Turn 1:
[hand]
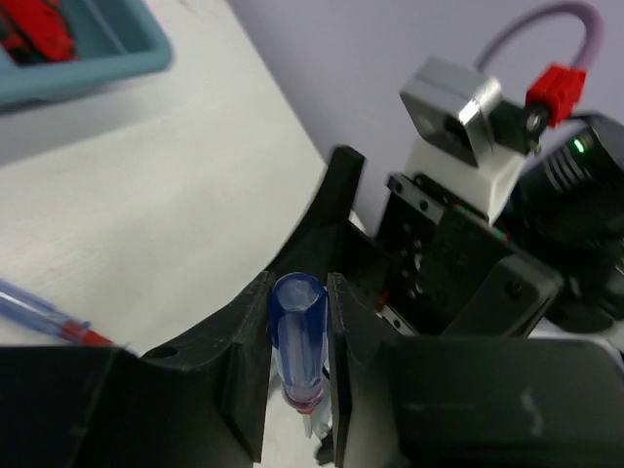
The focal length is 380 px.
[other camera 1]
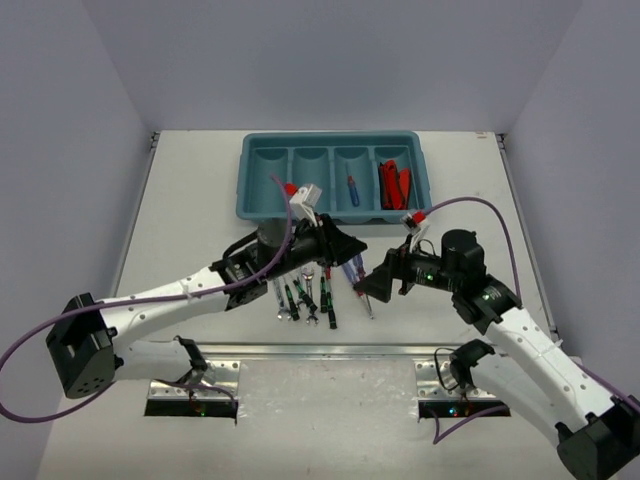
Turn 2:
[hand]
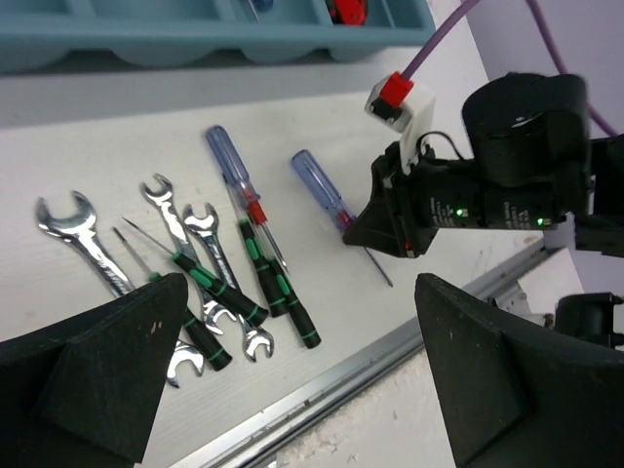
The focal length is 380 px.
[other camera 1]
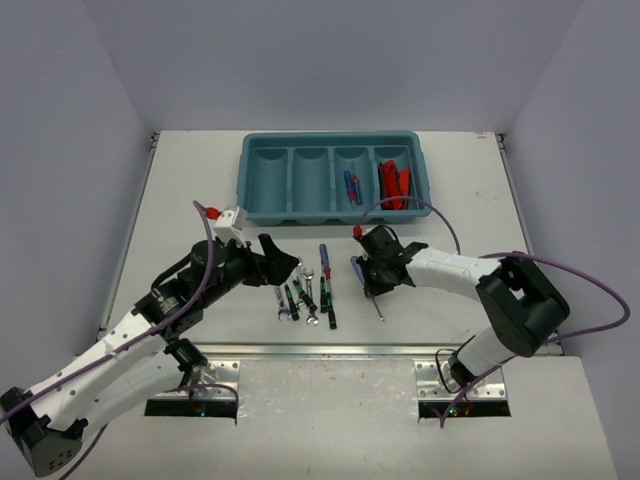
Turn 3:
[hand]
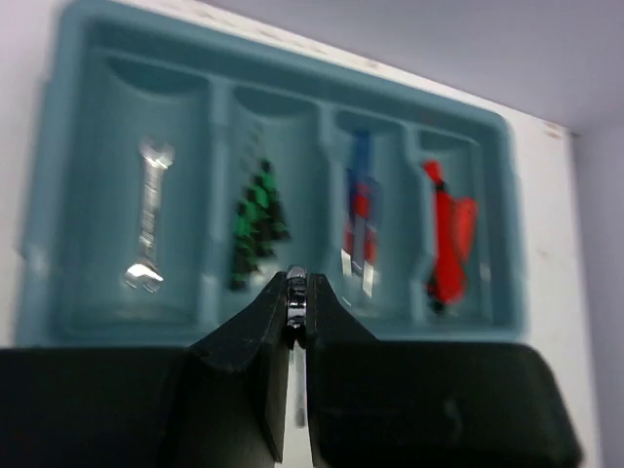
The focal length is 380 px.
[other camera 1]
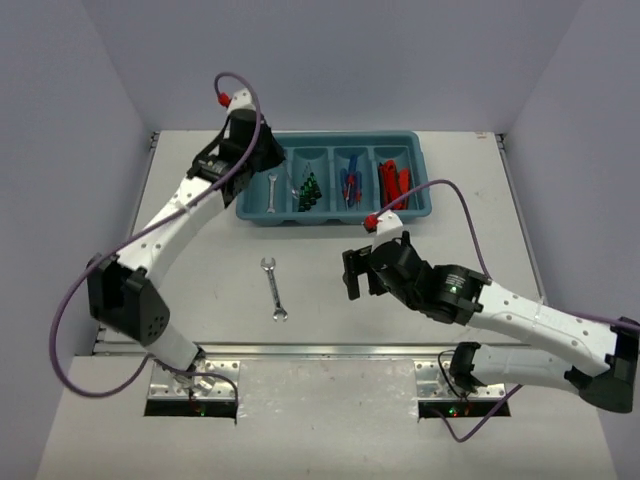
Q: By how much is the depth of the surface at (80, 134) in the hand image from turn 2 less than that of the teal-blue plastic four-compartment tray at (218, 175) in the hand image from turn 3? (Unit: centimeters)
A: 7.6 centimetres
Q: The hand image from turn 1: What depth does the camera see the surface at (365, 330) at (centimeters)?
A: 8.7 centimetres
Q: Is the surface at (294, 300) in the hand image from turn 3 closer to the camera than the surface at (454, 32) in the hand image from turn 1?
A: yes
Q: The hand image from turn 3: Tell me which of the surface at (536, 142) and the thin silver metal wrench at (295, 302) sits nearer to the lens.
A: the thin silver metal wrench at (295, 302)
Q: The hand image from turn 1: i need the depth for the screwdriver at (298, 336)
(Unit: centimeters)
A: 12.1 centimetres
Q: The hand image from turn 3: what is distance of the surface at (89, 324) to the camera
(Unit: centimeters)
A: 31.3 centimetres
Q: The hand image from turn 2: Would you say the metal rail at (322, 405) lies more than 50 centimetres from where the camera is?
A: no
